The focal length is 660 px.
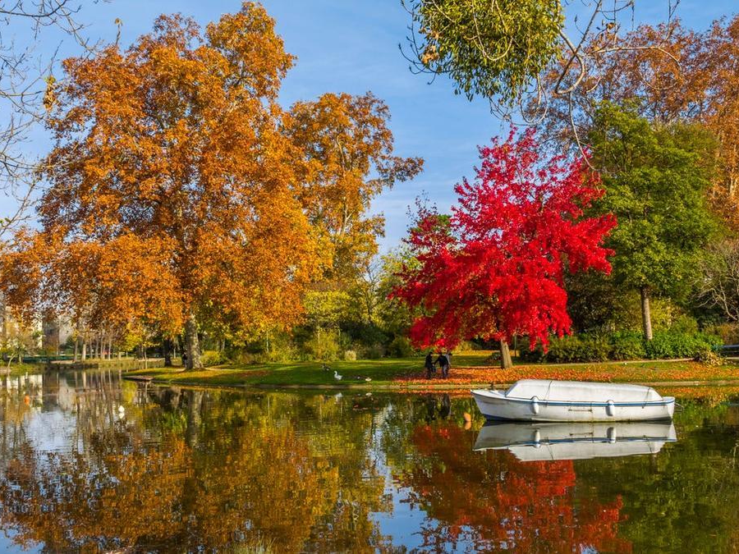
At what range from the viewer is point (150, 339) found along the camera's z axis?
66348 millimetres

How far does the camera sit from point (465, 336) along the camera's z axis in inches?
1261

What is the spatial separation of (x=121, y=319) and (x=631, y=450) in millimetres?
25790

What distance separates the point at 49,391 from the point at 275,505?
3517 cm

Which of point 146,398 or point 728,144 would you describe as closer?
point 146,398

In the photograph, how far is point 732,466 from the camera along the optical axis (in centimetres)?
1307

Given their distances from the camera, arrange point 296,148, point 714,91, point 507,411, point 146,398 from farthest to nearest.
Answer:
1. point 714,91
2. point 296,148
3. point 146,398
4. point 507,411

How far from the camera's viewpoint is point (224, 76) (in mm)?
37685

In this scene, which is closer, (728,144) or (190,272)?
(190,272)

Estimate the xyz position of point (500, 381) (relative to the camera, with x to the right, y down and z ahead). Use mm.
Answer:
(5850, 4671, 29673)

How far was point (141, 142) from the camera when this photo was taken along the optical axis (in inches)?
1310

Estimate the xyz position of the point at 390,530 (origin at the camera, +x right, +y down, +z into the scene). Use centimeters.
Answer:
(29, 355, 921)

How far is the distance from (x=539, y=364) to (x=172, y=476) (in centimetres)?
2348

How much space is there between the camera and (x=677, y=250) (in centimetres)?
3400

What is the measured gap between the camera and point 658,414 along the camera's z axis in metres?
18.8

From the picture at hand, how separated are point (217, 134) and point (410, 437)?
2300cm

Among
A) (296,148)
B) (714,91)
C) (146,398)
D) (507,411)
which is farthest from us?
(714,91)

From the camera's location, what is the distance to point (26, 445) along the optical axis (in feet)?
58.7

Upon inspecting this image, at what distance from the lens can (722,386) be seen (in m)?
30.4

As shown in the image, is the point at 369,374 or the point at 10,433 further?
the point at 369,374

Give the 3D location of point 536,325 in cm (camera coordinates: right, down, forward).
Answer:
(678, 197, 2699)

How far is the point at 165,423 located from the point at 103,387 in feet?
73.8

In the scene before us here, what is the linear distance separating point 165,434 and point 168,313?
51.9 ft
